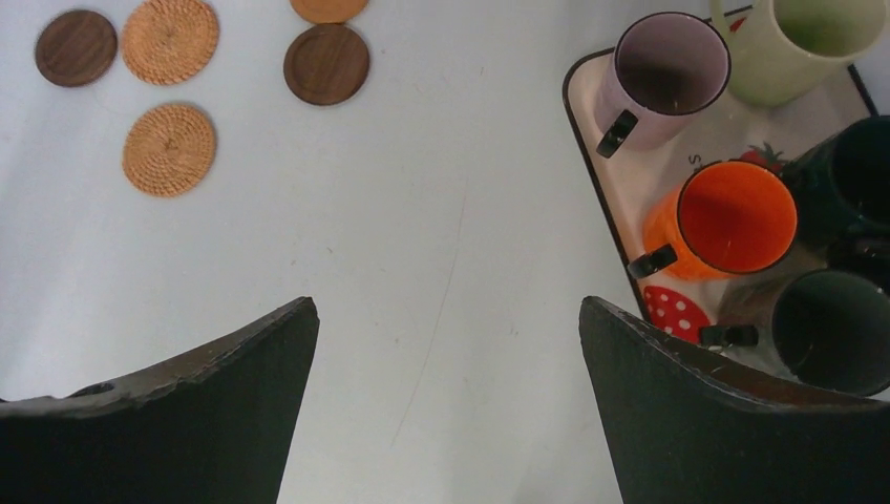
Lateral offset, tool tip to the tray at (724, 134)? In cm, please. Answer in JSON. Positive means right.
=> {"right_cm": 26.4}
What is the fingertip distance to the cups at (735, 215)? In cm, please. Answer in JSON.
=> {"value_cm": 35.2}
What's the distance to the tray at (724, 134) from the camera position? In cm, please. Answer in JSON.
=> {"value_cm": 42.7}
